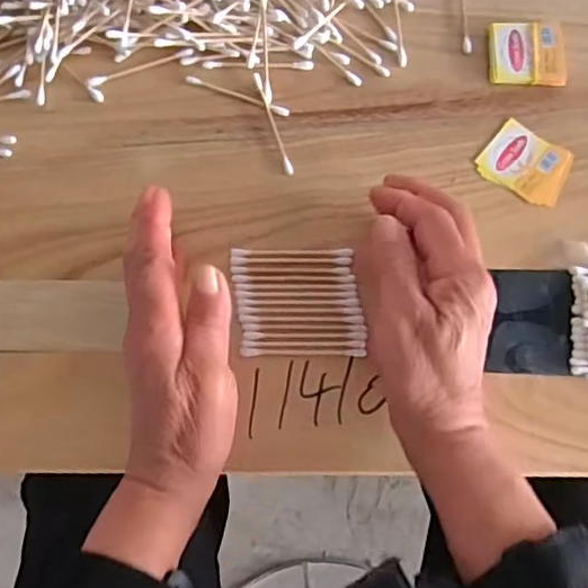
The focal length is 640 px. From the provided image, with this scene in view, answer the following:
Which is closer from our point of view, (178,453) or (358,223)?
(178,453)

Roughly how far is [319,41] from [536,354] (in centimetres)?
23.3

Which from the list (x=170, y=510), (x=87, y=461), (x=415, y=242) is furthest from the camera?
(x=87, y=461)

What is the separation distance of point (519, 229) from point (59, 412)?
0.29 metres

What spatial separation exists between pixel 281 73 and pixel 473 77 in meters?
0.12

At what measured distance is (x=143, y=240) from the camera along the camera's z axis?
0.33 m

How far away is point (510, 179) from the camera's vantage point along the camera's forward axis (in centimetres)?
39.6

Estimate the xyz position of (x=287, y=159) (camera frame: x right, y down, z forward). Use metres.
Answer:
(-0.004, -0.084, 0.393)

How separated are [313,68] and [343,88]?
0.077ft

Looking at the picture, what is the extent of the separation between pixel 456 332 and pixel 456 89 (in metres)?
0.18

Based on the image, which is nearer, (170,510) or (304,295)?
(170,510)

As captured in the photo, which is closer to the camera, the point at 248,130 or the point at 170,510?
the point at 170,510

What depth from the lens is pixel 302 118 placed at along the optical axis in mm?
401

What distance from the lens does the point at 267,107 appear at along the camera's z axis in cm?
39.8

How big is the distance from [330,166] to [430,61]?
0.325 feet

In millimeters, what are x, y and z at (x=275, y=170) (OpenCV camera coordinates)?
(-12, -77, 393)

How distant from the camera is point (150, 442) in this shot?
0.987 ft

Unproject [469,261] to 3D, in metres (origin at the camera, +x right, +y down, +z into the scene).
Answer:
(0.084, -0.016, 0.314)

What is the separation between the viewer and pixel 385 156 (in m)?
0.40

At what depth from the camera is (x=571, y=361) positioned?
377 mm

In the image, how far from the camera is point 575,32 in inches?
16.24

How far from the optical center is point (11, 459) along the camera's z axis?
1.177ft

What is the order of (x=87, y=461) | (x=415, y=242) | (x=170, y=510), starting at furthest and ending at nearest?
(x=87, y=461), (x=415, y=242), (x=170, y=510)
